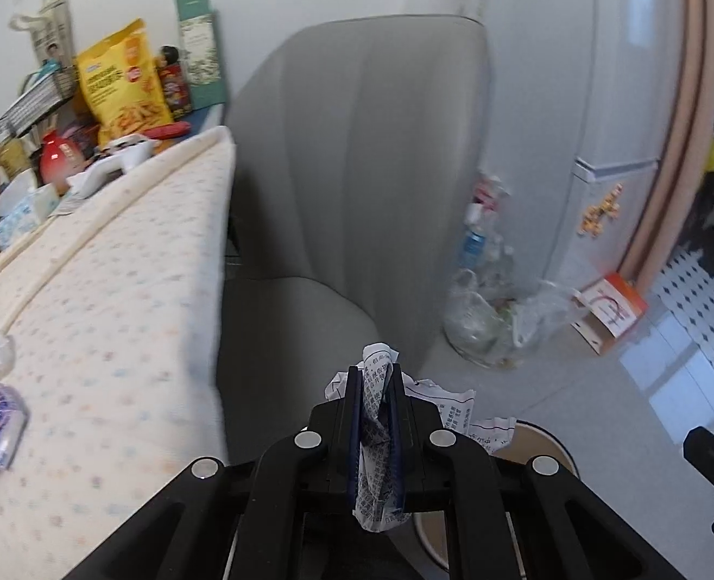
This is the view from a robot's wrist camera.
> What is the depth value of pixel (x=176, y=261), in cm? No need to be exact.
approx. 24 centimeters
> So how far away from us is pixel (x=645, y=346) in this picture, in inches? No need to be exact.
approx. 34 inches
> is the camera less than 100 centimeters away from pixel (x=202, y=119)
yes
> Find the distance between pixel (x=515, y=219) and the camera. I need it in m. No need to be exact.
approx. 0.93 meters
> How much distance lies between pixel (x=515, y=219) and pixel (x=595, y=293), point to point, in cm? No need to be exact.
approx. 40 centimeters
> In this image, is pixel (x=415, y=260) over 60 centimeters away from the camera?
no
